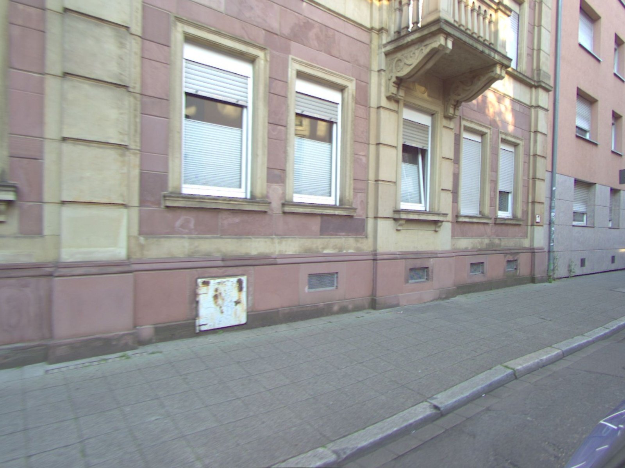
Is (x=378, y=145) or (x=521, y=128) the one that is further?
(x=521, y=128)

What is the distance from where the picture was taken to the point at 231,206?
499 cm

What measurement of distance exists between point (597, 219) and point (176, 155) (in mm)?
14454

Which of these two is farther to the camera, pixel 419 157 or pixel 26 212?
pixel 419 157

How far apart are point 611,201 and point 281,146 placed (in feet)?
46.5

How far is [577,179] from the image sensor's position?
1213 cm

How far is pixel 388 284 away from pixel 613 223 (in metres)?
13.3

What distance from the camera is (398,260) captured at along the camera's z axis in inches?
268

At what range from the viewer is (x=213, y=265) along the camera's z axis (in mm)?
4786

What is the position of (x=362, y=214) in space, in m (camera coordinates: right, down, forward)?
(0.85, -0.32, 6.55)

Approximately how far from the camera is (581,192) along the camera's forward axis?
12961 mm

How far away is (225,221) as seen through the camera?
16.3 ft

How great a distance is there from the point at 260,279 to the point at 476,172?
624cm

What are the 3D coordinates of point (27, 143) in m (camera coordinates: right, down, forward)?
(-2.76, -0.84, 3.66)

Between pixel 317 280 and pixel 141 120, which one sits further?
pixel 317 280

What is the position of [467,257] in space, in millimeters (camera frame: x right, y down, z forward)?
(3311, 486, 8382)

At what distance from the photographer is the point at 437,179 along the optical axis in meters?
7.58

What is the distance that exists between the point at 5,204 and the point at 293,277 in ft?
11.1

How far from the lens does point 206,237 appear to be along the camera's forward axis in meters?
4.77

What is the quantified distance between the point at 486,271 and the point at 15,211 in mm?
8676

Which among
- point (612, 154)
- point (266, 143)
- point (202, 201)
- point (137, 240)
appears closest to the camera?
point (137, 240)

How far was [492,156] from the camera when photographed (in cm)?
913

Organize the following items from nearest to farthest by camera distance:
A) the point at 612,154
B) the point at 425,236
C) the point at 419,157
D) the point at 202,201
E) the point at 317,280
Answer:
the point at 202,201, the point at 317,280, the point at 425,236, the point at 419,157, the point at 612,154
